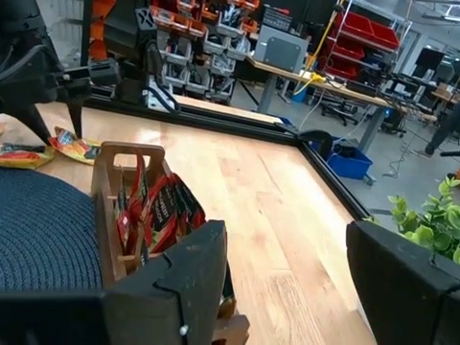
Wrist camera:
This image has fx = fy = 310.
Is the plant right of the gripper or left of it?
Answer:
right
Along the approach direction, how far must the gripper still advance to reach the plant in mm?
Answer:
118
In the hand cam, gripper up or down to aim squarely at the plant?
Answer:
down
